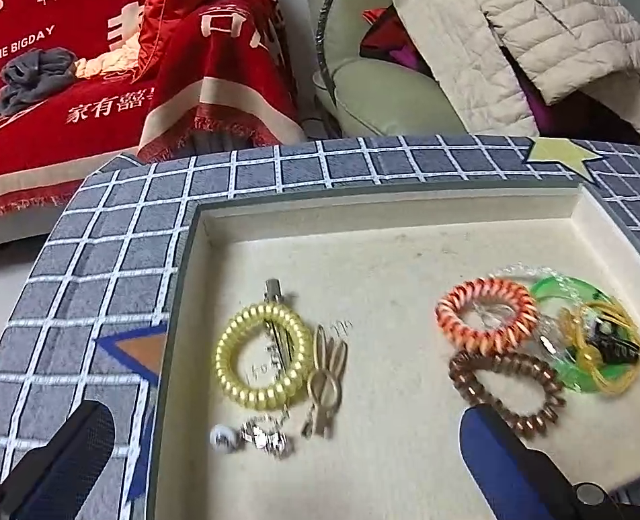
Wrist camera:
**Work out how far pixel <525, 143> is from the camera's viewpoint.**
0.380 m.

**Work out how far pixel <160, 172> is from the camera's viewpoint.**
0.354 m.

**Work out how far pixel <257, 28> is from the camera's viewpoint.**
0.732 m.

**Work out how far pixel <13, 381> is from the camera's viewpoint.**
0.188 m.

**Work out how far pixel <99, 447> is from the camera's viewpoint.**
0.088 m.

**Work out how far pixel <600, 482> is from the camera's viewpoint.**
0.143 m.

